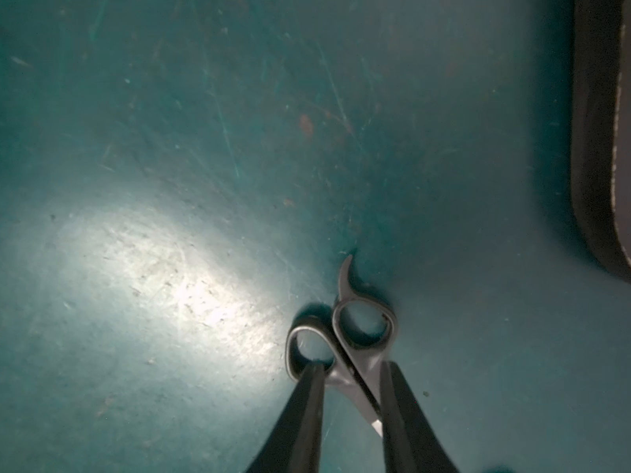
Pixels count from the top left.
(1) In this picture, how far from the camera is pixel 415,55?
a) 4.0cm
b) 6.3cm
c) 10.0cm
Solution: c
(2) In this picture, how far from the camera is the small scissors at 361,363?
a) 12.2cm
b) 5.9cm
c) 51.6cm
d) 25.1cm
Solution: a
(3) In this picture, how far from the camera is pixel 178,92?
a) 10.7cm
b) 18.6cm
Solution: a
